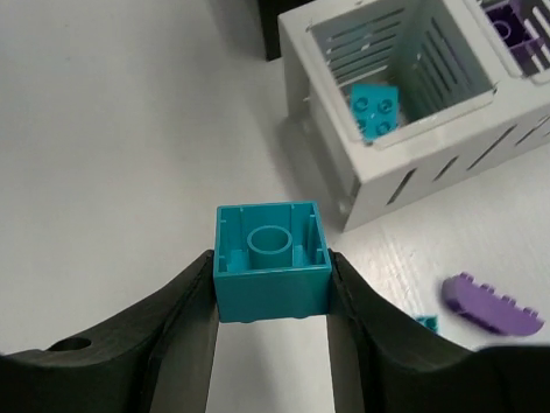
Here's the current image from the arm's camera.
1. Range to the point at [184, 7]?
41.5 cm
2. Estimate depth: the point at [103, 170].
37.8 cm
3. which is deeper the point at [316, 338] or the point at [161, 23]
The point at [161, 23]
